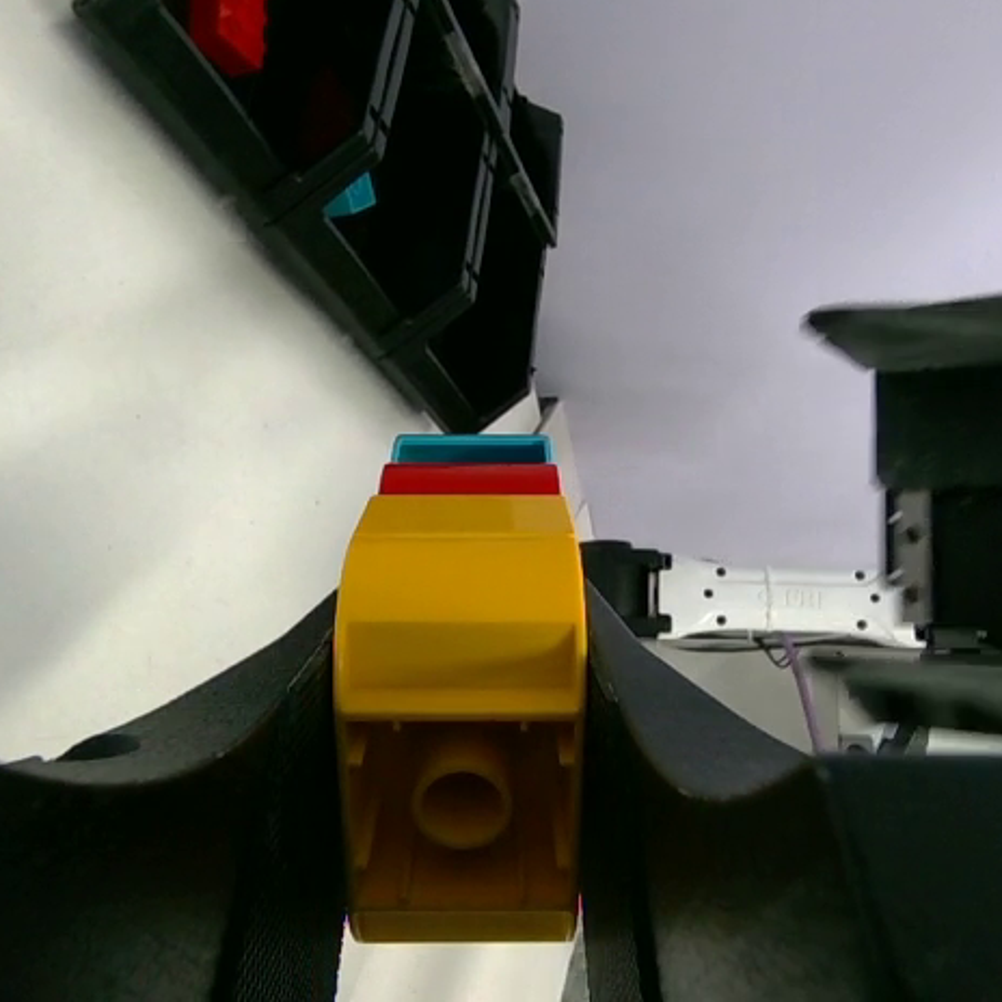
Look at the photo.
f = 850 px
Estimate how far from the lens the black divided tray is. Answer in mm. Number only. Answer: 425
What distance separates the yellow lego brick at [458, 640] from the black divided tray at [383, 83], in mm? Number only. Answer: 396
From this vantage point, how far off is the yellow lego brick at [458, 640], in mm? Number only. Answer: 103
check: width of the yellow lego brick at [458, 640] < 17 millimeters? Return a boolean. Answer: False
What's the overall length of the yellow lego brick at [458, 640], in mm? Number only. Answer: 59
